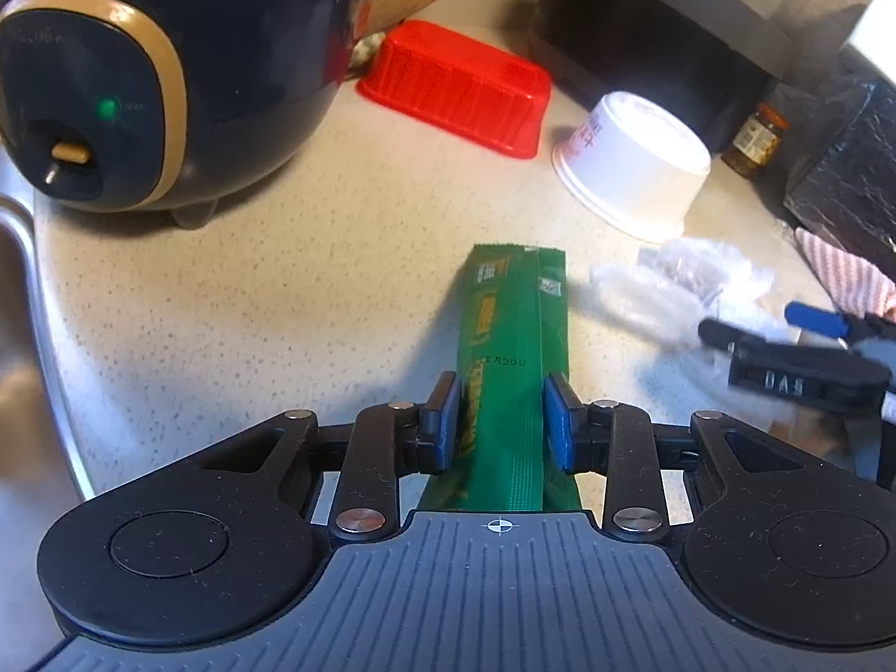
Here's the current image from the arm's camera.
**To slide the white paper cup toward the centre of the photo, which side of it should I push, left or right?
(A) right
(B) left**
(A) right

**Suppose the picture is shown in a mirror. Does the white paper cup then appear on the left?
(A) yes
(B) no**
(A) yes

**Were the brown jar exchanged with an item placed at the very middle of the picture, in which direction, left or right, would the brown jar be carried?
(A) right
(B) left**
(B) left

